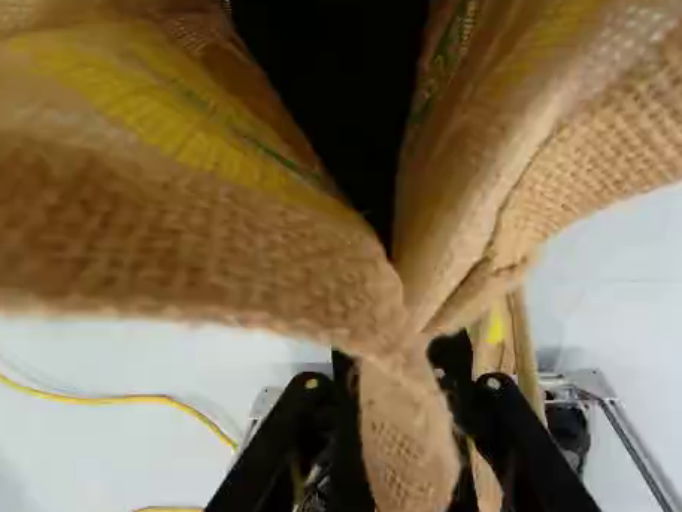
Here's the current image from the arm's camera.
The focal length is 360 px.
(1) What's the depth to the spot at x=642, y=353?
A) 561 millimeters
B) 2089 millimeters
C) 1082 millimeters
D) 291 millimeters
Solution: A
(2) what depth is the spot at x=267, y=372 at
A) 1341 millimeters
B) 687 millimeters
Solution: B
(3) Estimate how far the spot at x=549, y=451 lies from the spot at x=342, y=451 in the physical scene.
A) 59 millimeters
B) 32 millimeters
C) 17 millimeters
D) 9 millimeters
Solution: A
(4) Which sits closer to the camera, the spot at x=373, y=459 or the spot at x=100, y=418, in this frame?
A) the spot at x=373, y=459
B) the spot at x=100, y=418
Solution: A
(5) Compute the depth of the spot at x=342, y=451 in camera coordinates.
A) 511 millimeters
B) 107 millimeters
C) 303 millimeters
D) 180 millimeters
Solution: B
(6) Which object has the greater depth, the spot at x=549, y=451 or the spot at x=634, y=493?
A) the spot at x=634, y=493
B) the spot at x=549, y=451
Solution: A
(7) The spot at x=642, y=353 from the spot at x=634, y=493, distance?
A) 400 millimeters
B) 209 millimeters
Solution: A
